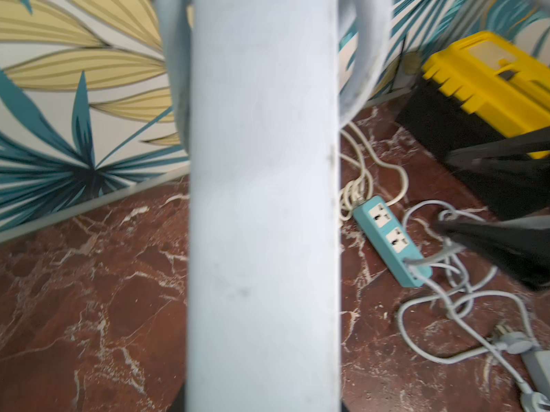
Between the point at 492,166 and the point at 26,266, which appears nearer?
the point at 492,166

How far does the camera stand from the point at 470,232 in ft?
0.621

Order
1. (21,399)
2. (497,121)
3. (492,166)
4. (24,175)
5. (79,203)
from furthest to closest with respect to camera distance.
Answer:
(497,121) → (79,203) → (24,175) → (21,399) → (492,166)

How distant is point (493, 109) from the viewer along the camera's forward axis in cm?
46.7

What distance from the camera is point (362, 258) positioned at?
45.8 cm

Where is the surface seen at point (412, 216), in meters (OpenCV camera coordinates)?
(0.291, 0.021, 0.521)

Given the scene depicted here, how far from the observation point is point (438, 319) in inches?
17.01

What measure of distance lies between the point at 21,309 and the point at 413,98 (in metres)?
0.856

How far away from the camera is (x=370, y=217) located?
17.14 inches

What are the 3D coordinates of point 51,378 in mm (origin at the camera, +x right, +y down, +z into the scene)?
(-314, 227, 299)

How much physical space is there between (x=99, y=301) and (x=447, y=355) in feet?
1.886

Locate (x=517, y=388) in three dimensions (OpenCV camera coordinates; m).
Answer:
(0.385, 0.274, 0.405)

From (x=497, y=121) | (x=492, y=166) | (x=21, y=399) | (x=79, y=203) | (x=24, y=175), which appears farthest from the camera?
(x=497, y=121)

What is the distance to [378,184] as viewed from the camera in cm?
54.3

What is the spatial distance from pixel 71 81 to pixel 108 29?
0.082 metres

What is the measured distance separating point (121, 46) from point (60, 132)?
154mm

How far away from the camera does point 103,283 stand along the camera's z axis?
360 millimetres

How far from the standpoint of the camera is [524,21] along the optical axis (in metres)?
0.545

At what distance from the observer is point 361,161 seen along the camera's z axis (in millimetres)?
554

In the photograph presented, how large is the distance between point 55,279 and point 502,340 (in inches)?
29.32

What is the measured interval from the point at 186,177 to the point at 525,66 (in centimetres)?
70.8

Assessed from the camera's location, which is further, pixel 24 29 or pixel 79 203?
pixel 79 203
